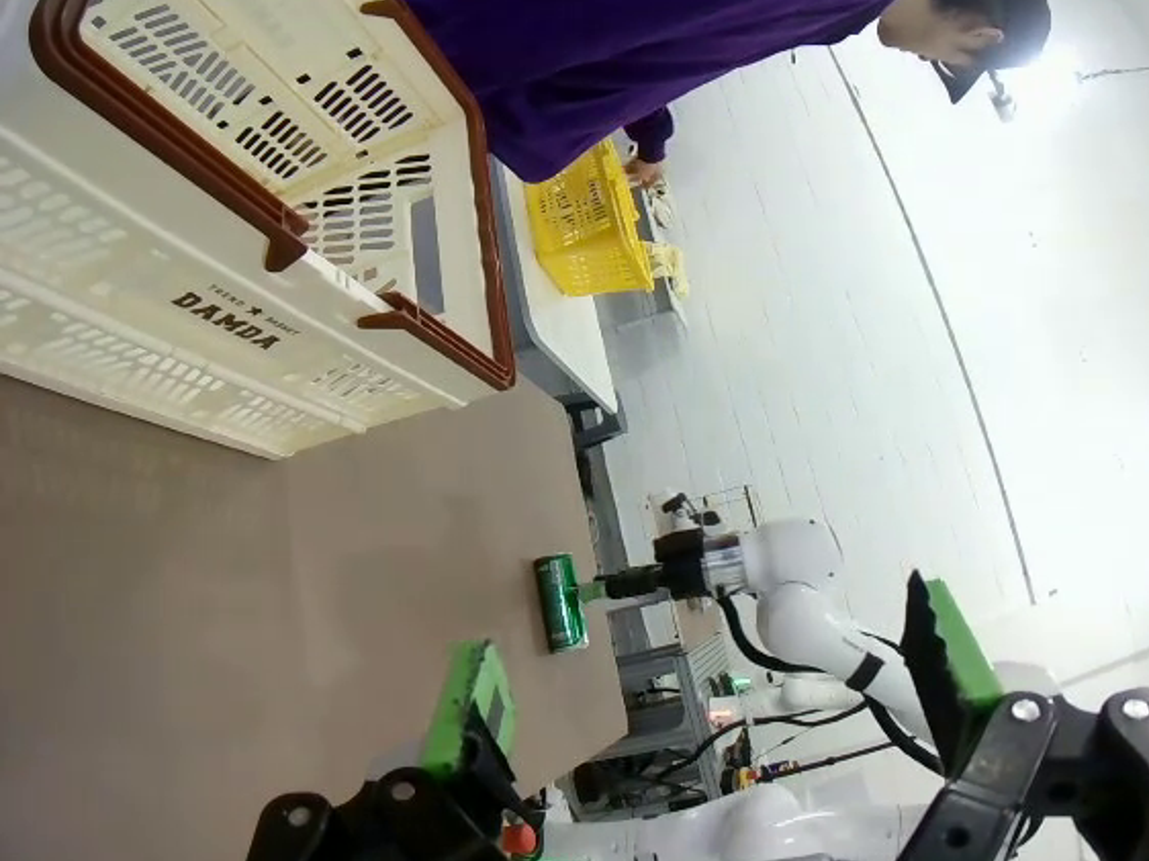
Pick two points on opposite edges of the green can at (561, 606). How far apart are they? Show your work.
Actual size ≈ 12.8 cm
Opposite edges: (552, 557), (570, 650)
Apparent size = sqrt((570 - 552)^2 + (650 - 557)^2) = 95 px
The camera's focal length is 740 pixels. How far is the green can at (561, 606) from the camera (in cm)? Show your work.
Distance from the camera = focal length * actual size / apparent size = 740 * 12.8 / 95 = 99.7 cm
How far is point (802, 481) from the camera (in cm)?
437.2
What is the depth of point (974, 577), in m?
4.003
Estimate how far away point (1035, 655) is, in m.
3.832
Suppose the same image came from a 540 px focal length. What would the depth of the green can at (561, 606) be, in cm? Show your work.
Distance from the camera = focal length * actual size / apparent size = 540 * 12.8 / 95 = 72.8 cm
